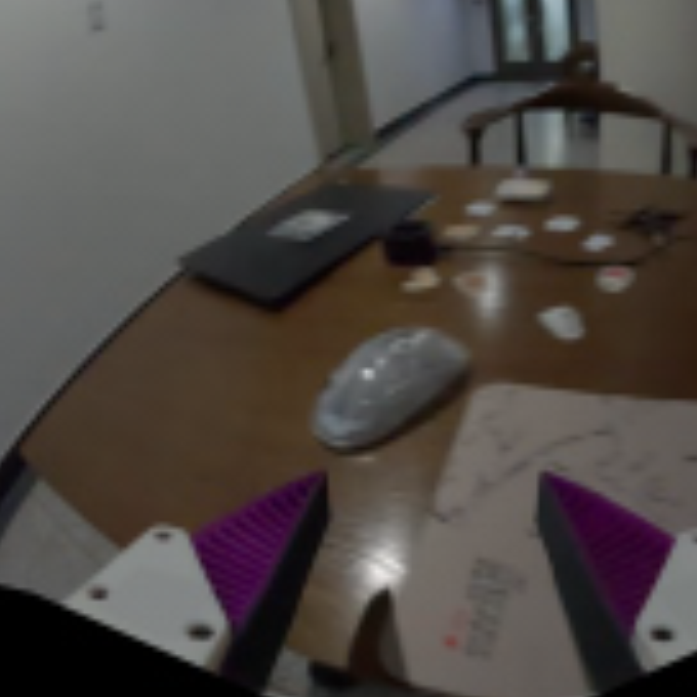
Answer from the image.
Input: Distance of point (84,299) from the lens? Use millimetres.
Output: 1831 mm from the camera.
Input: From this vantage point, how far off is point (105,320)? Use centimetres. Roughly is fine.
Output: The depth is 195 cm.
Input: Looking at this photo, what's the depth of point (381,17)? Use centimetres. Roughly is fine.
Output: That's 374 cm.
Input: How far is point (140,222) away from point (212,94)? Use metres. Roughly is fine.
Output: Roughly 0.90 m in a straight line.
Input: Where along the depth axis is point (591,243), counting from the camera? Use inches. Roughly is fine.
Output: The depth is 17 in.
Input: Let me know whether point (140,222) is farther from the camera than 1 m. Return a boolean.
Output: true
